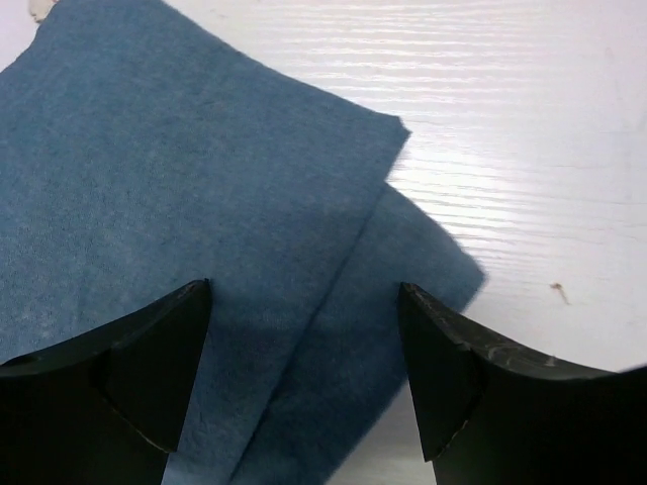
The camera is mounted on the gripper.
Say the depth of the surface at x=261, y=237. Measure in centimetres.

15.5 cm

depth from camera for the surface at x=116, y=395
Measure in centimetres.

8.3 cm

Checking: how far is the surface at x=392, y=244 from my camera right now, in centimetres?

15.7 cm

